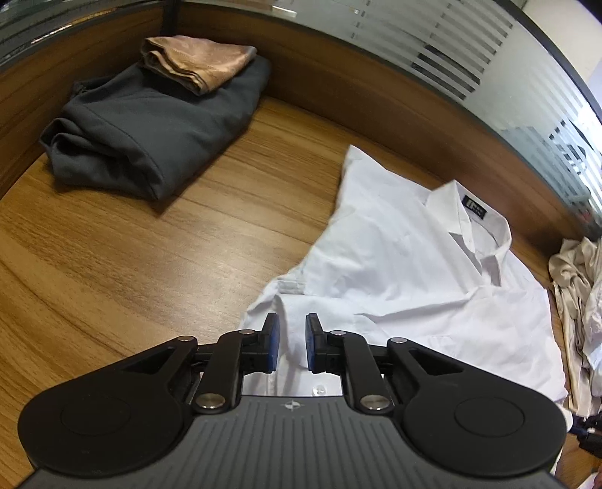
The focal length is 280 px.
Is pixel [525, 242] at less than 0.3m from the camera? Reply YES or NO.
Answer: NO
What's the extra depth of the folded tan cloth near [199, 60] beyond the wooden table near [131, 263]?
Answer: roughly 0.078m
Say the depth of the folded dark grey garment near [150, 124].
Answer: roughly 0.224m
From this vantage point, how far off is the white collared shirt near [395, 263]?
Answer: roughly 0.265m
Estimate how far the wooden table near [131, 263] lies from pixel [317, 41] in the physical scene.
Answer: roughly 0.379m
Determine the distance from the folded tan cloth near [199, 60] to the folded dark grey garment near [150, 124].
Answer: roughly 0.131m
